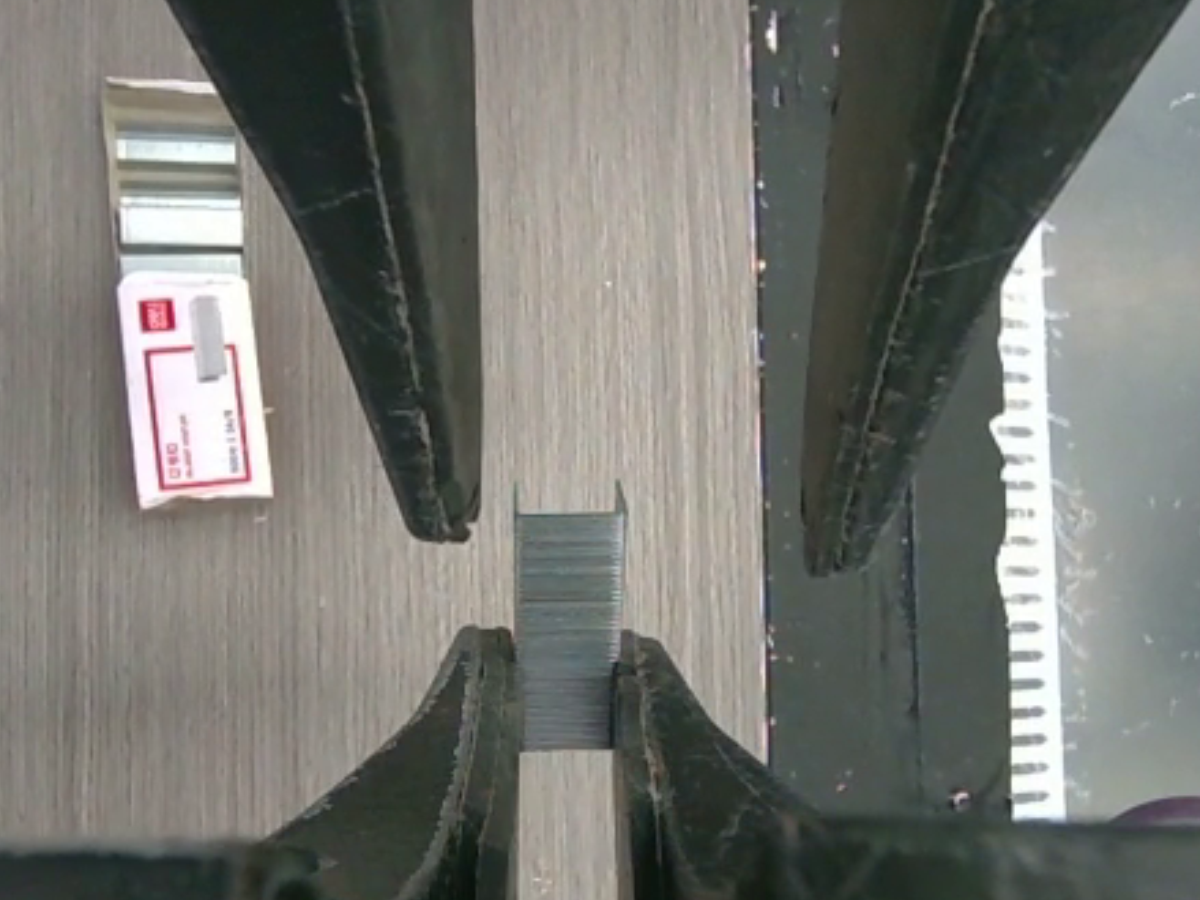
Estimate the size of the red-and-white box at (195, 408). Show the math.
Actual size ~ 6.8 cm
Edge pixels: (182, 274), (205, 497)
Size in pixels = sqrt((205 - 182)**2 + (497 - 274)**2) = 224 px
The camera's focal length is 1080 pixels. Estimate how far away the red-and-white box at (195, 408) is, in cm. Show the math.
Depth = focal length * actual size / size in pixels = 1080 * 6.8 / 224 = 32.8 cm
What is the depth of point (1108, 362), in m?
0.441
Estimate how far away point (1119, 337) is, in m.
0.444
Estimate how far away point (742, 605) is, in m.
0.384
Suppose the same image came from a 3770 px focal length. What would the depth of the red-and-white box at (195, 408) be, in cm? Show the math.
Depth = focal length * actual size / size in pixels = 3770 * 6.8 / 224 = 114.4 cm
